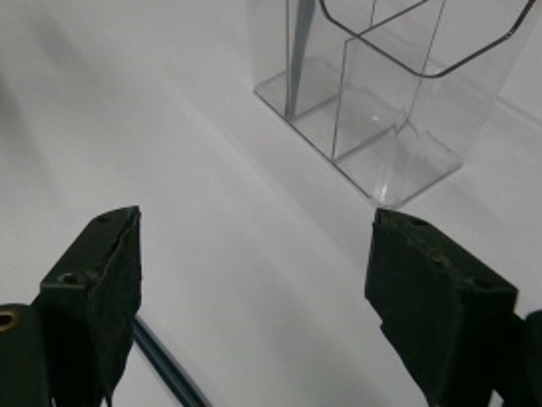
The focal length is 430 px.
Q: Determine the distance from the spot at column 455, row 96 to the spot at column 477, row 168. Use mm. A rough figure will do. Leave out the unit.
A: 81
Q: Depth of the spot at column 88, row 312 from the viewer? Use mm. A rough figure will do. Leave out the unit.
A: 65
Q: From the camera, how far is the spot at column 2, row 286? Use mm. A rough figure will do. Leave out the unit.
A: 217
Q: As seen in the photo, which lies farther from the camera: the spot at column 246, row 346 or the spot at column 202, row 228?
A: spot at column 202, row 228
Q: Estimate how far from the lens the spot at column 455, row 96 is. Use mm. A rough figure will do. Leave out the unit.
A: 183
Q: Let me know the depth of the spot at column 477, row 168. Use mm. A rough figure will do. Leave out the unit.
A: 250
Q: So how far away from us is the spot at column 190, row 26 in this picture? Use mm. A rough figure will do. Leave out the unit.
A: 345
